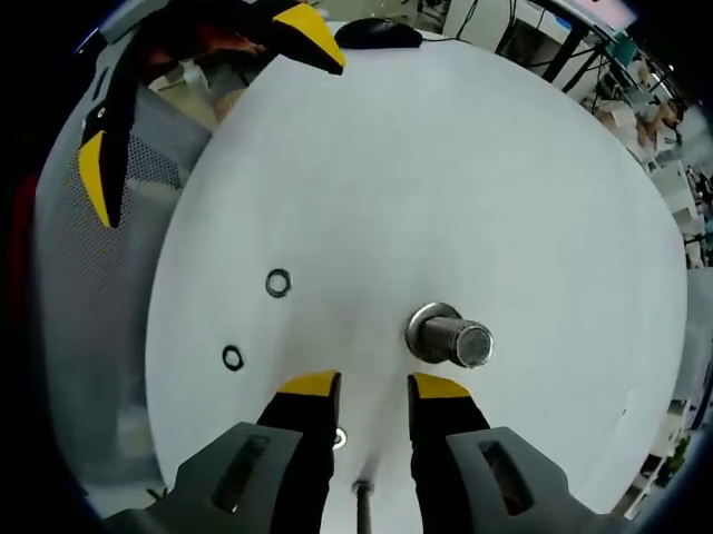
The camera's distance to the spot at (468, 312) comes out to 14.8 centimeters.
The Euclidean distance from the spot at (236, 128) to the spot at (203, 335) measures 19.0 centimeters.
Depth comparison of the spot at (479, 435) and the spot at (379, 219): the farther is the spot at (379, 219).
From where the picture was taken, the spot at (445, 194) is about 16.0 centimeters away.
